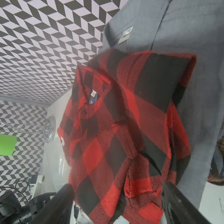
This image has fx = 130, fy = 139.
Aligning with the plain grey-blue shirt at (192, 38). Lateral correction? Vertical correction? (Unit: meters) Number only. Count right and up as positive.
+0.079, +0.095

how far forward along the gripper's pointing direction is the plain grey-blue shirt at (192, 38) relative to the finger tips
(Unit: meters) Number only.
0.077

